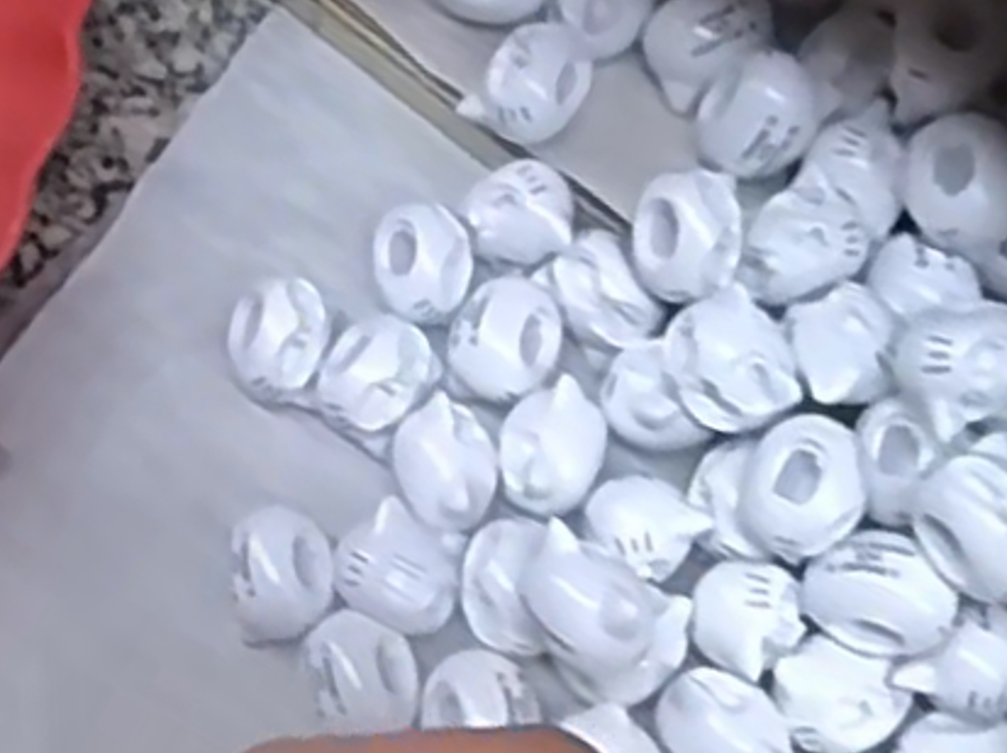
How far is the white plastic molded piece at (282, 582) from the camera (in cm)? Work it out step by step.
Edge pixels: (276, 504), (276, 644)
Physical size ≈ 2.7 cm
Size in pixels = 644 - 504 = 140 px
Focal length ≈ 1570 px
Depth = focal length × physical size / size in pixels = 1570 × 2.7 / 140 = 30.3 cm
